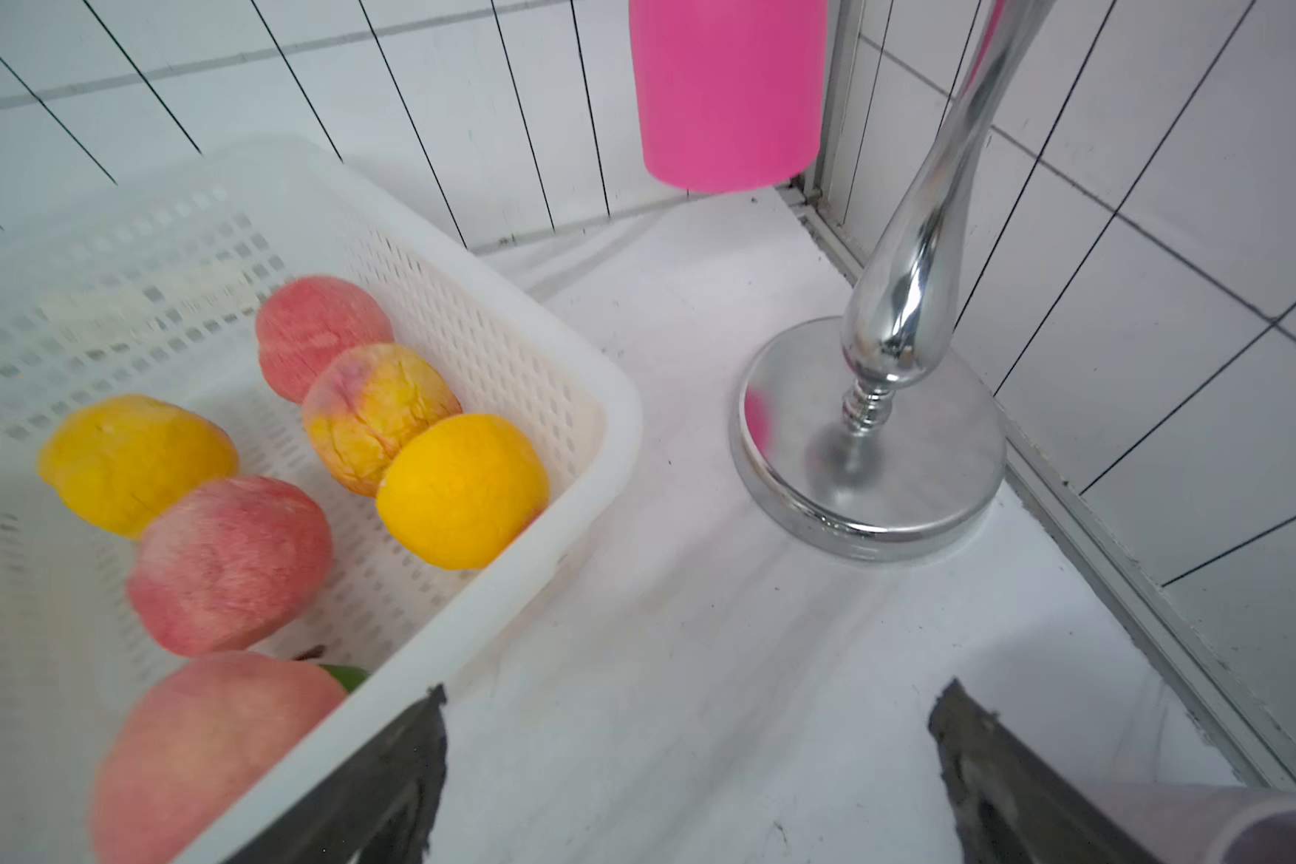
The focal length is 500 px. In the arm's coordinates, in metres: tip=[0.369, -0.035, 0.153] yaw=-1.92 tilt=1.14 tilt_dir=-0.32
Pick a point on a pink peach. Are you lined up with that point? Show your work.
Pink peach: at (231, 565)
Spot straight below the gripper: (709, 798)
Offset right in the image ≈ -0.195 m
Offset up in the image ≈ 0.068 m
Image right, in the arm's axes = (cos(yaw), sin(yaw)) = (cos(-1.92), sin(-1.92)) = (-0.342, -0.940)
Image up, in the arm's axes = (-sin(yaw), cos(yaw)) = (0.940, -0.342)
Move = offset right * image right + offset up * image up = -0.195 * (-0.342, -0.940) + 0.068 * (0.940, -0.342) = (0.131, 0.160) m
New position = tip + move = (0.369, -0.035) + (0.131, 0.160) = (0.500, 0.125) m
Length of the move = sqrt(0.131^2 + 0.160^2) = 0.207 m
Lined up (within 0.02 m)? 0.207 >= 0.02, so no
